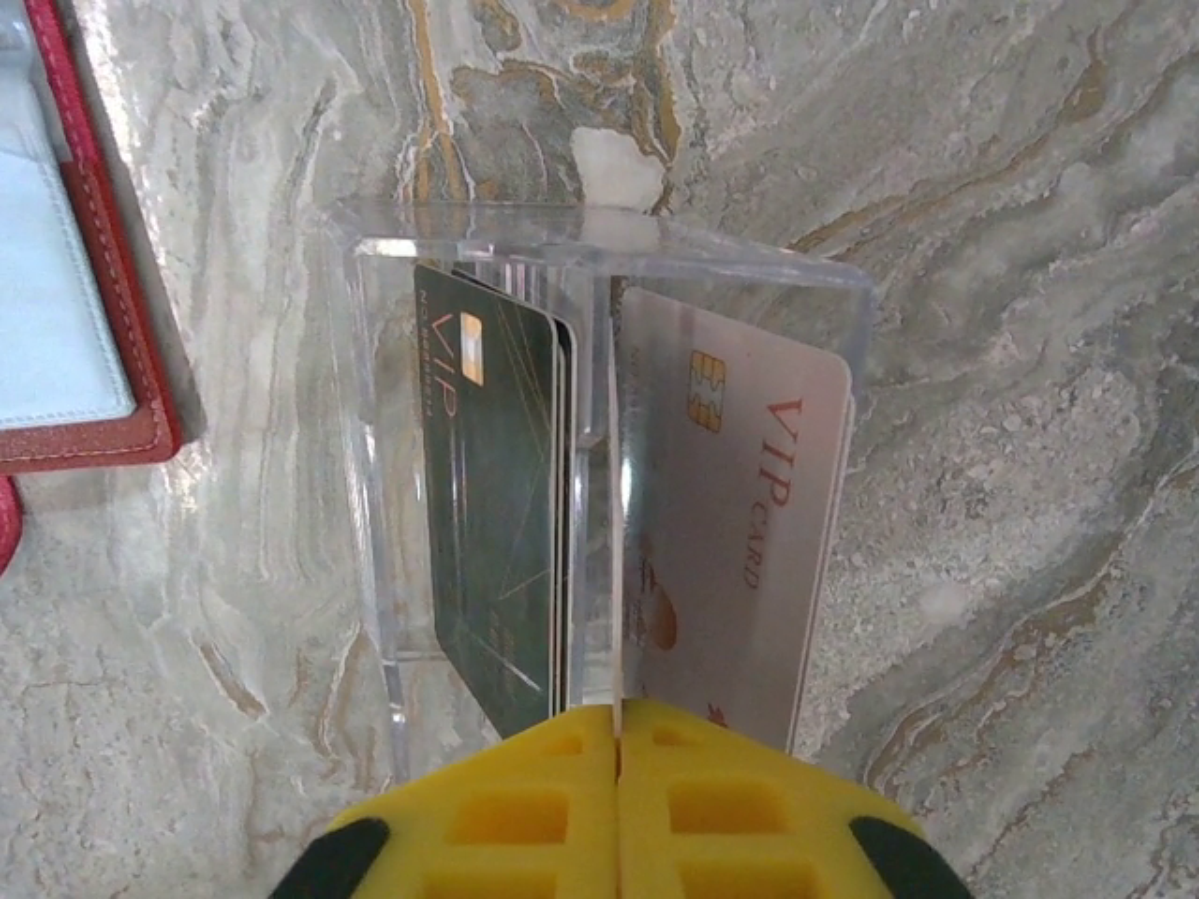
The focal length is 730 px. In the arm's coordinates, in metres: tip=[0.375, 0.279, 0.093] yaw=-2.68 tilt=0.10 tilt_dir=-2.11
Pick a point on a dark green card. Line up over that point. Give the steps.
Dark green card: pixel (488, 506)
Spot straight below the gripper: (600, 656)
Error right in the image: about -0.016 m
Error up in the image: about 0.016 m
Image right, in the arm's axes = (cos(yaw), sin(yaw)) = (cos(-2.68), sin(-2.68)) = (-0.895, -0.445)
Image up, in the arm's axes = (-sin(yaw), cos(yaw)) = (0.445, -0.895)
Move = error right * image right + error up * image up = -0.016 * (-0.895, -0.445) + 0.016 * (0.445, -0.895) = (0.021, -0.007) m
New position = tip + move = (0.375, 0.279) + (0.021, -0.007) = (0.396, 0.272) m
Length of the move = sqrt(0.021^2 + (-0.007)^2) = 0.022 m
Lined up already (within 0.02 m)? 0.022 >= 0.02, so no
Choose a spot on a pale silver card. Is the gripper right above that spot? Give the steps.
Pale silver card: pixel (740, 544)
Spot straight below the gripper: (600, 656)
Error right in the image: about 0.020 m
Error up in the image: about 0.018 m
Image right, in the arm's axes = (cos(yaw), sin(yaw)) = (cos(-2.68), sin(-2.68)) = (-0.895, -0.445)
Image up, in the arm's axes = (-sin(yaw), cos(yaw)) = (0.445, -0.895)
Move = error right * image right + error up * image up = 0.020 * (-0.895, -0.445) + 0.018 * (0.445, -0.895) = (-0.010, -0.025) m
New position = tip + move = (0.375, 0.279) + (-0.010, -0.025) = (0.365, 0.254) m
Length of the move = sqrt((-0.010)^2 + (-0.025)^2) = 0.027 m
Lined up (within 0.02 m)? 0.027 >= 0.02, so no
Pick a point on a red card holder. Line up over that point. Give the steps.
Red card holder: pixel (75, 446)
Spot straight below the gripper: (600, 656)
Error right in the image: about -0.102 m
Error up in the image: about 0.015 m
Image right, in the arm's axes = (cos(yaw), sin(yaw)) = (cos(-2.68), sin(-2.68)) = (-0.895, -0.445)
Image up, in the arm's axes = (-sin(yaw), cos(yaw)) = (0.445, -0.895)
Move = error right * image right + error up * image up = -0.102 * (-0.895, -0.445) + 0.015 * (0.445, -0.895) = (0.098, 0.032) m
New position = tip + move = (0.375, 0.279) + (0.098, 0.032) = (0.473, 0.311) m
Length of the move = sqrt(0.098^2 + 0.032^2) = 0.103 m
Lined up already (within 0.02 m)? 0.103 >= 0.02, so no
